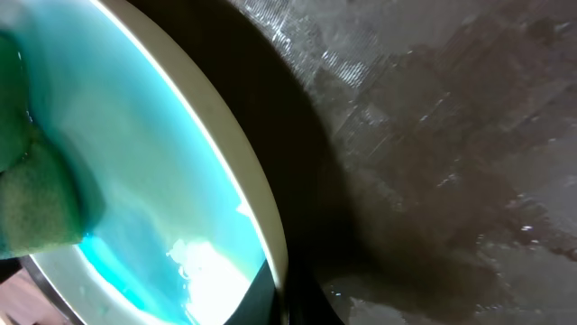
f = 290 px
How far is the sponge at (26, 203) located from the spot at pixel (164, 271)?
Answer:
69 millimeters
I'd like the distance from the camera to the sponge at (26, 203).
Answer:
129 millimeters
Which one is more in the foreground, the spot at pixel (43, 219) or the spot at pixel (213, 125)?
Answer:
The spot at pixel (213, 125)
How far is the spot at pixel (164, 271) beyond the spot at pixel (367, 292) as seen from the camera?
Answer:
44 millimeters
The spot at pixel (50, 118) — depth?
Answer:
125 millimeters
If you stretched a string from the spot at pixel (367, 292) straight to the spot at pixel (185, 43), how long would it be?
Answer:
89 millimeters
